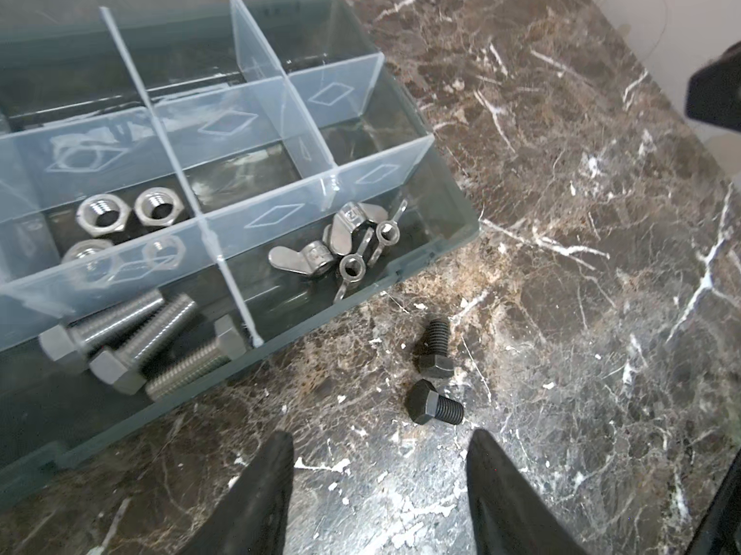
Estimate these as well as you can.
Operator: Nudging the silvery hex nut at [104, 213] so it sits further from the image's vertical centre line means moving it which way, right or left?
A) left
B) right
Robot: A
Operator: Were the wrist camera rolled upside down about its lens axis, would the silvery hex nut at [104, 213] show up to the left or right of the screw at [428, 405]?
A) right
B) left
Robot: A
